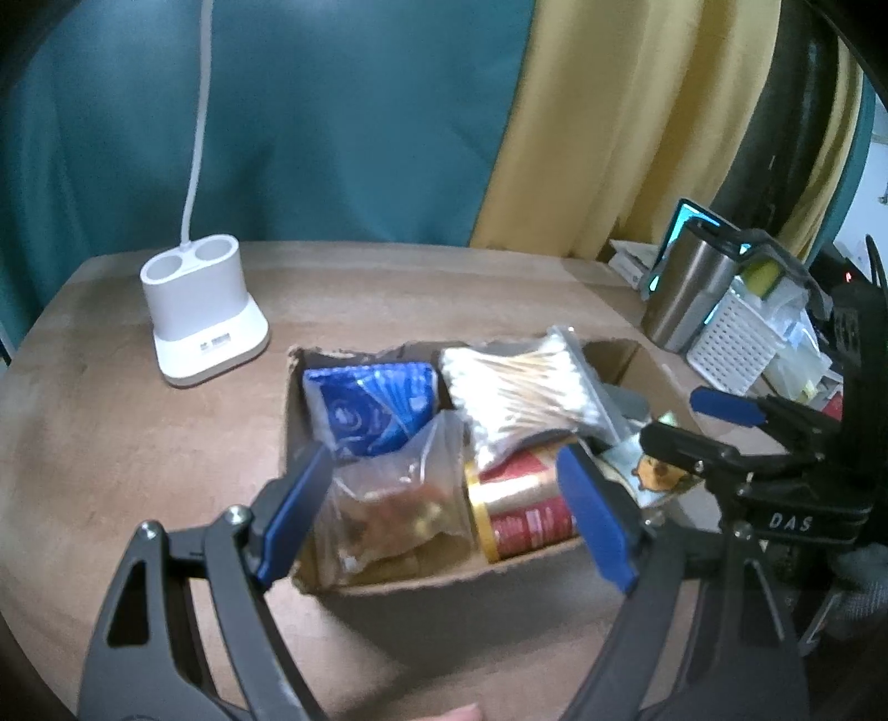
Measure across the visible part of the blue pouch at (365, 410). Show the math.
Physical size ≈ 6.8 cm
Endpoints: (313, 416), (436, 402)
Apparent size = sqrt((436 - 313)^2 + (416 - 402)^2) = 124 px
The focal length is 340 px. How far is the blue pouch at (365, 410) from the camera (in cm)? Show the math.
Distance = focal length * physical size / apparent size = 340 * 6.8 / 124 = 18.6 cm
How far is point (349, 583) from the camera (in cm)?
14.3
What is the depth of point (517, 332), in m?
0.335
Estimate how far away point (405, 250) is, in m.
0.416
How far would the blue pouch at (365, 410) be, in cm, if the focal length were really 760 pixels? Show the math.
Distance = focal length * physical size / apparent size = 760 * 6.8 / 124 = 41.7 cm
